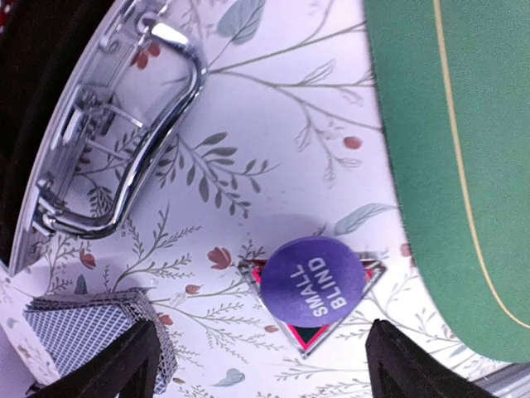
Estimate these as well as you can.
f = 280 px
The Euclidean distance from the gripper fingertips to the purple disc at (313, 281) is 34 millimeters.
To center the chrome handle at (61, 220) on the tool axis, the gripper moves 93 millimeters to the left and 30 millimeters up.
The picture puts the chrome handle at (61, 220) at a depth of 108 millimeters.
